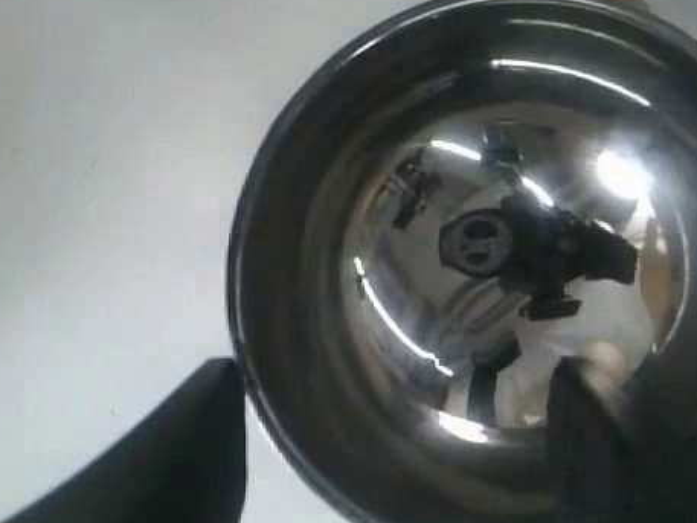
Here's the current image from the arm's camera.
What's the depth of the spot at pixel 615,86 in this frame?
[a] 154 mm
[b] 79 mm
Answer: [a]
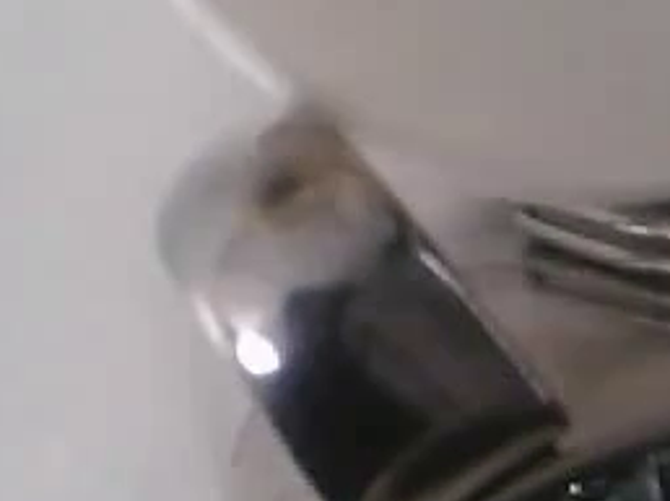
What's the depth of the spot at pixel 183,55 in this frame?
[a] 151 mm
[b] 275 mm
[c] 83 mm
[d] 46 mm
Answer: [a]
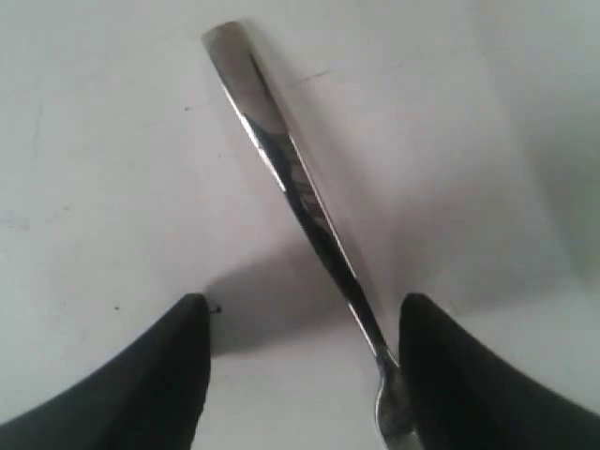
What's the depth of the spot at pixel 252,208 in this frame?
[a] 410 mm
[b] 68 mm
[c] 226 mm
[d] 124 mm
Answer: [d]
